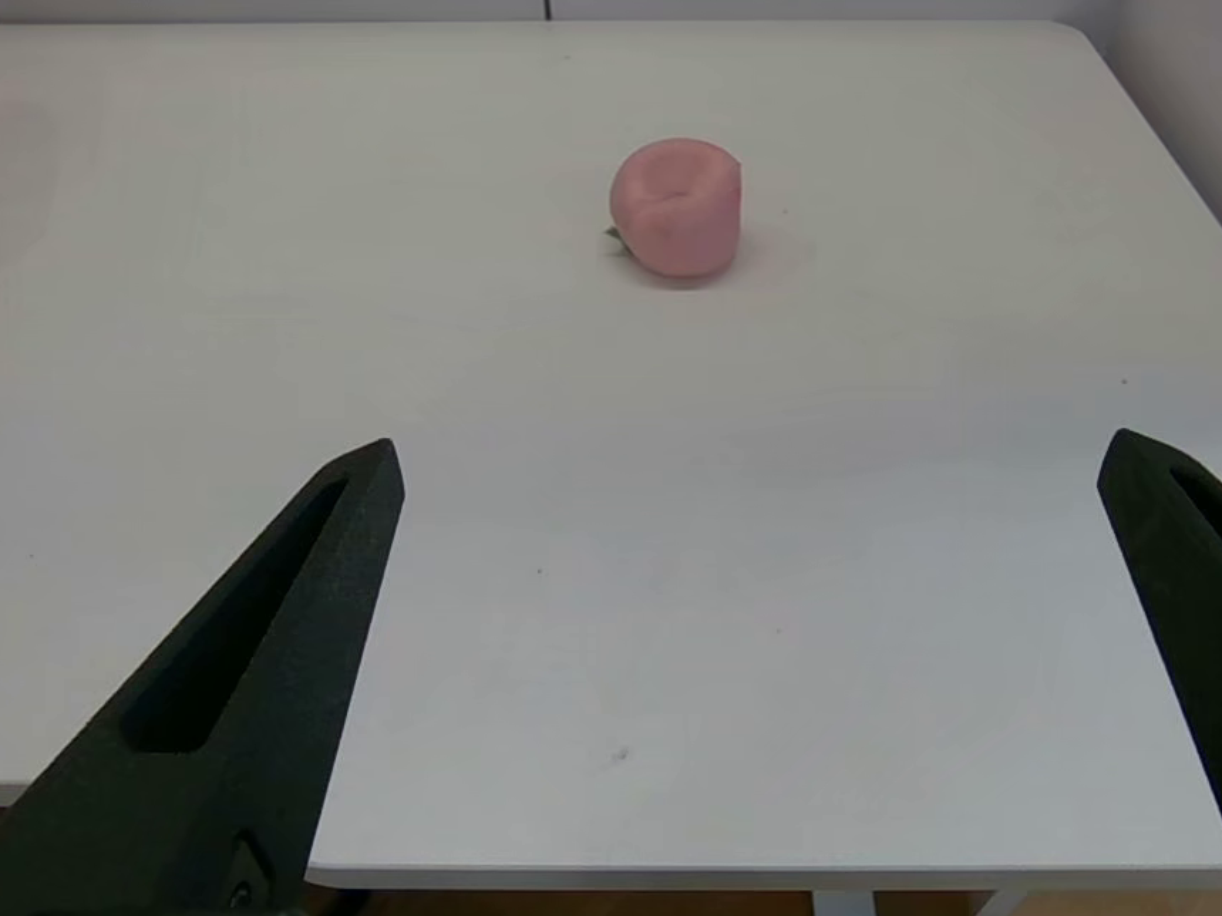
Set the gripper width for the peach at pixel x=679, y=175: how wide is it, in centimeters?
6

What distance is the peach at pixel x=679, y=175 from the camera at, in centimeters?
42

